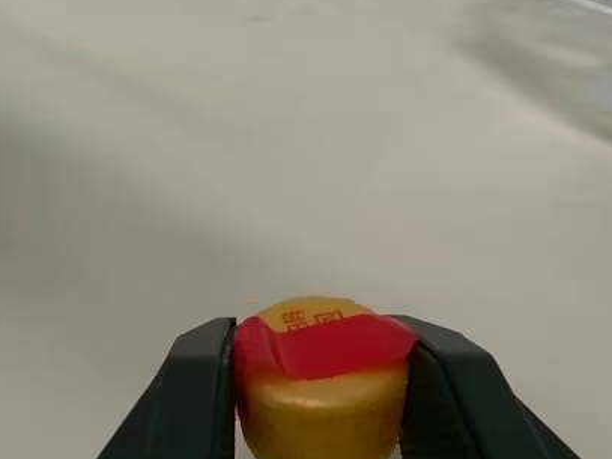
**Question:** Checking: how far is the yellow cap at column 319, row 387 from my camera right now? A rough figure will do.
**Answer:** 3 in.

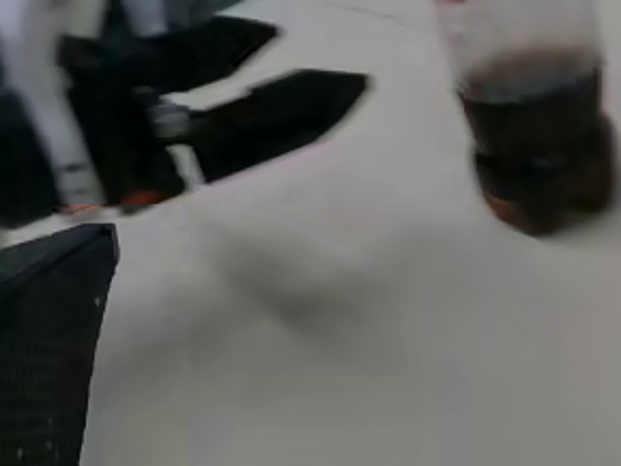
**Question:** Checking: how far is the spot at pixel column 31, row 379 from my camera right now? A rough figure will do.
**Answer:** 3 in.

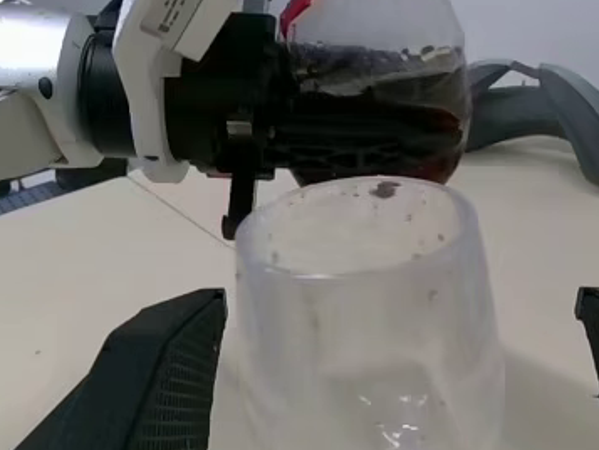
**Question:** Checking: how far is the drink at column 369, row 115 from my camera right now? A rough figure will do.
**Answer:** 9 in.

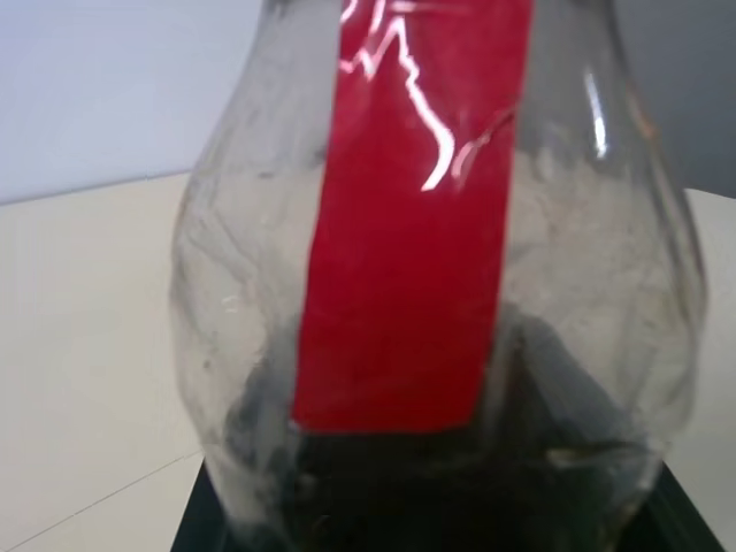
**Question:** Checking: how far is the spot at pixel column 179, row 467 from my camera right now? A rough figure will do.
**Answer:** 8 in.

